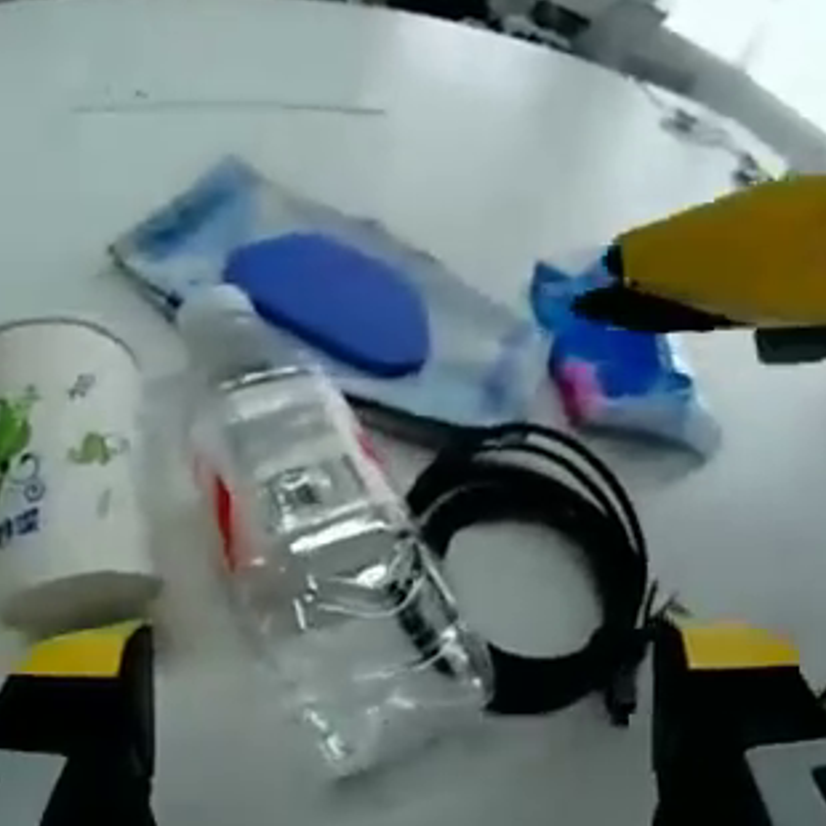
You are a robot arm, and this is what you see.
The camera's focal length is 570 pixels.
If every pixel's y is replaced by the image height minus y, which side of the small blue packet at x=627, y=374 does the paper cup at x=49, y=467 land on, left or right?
left
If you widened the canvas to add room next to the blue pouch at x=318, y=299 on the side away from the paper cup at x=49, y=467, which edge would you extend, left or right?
right
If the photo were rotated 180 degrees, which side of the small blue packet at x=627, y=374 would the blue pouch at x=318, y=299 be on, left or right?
right
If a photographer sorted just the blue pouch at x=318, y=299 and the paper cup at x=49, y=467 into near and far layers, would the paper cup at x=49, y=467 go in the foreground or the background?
the foreground
